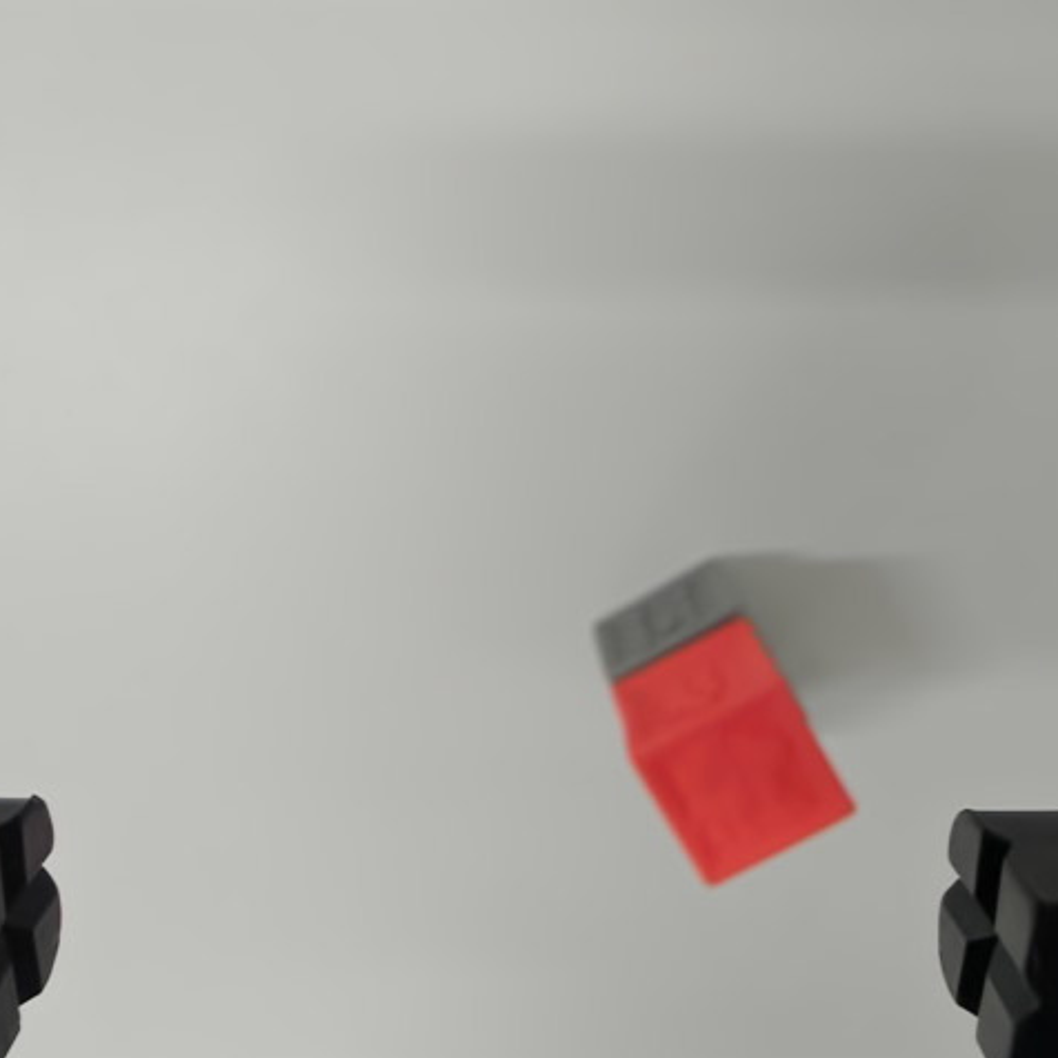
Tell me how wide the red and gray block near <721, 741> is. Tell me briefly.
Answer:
Looks like 2.1 inches.
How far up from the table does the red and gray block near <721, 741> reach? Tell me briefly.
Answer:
It stands 4.3 inches high.
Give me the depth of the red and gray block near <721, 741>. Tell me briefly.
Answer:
Depth: 13.8 inches.
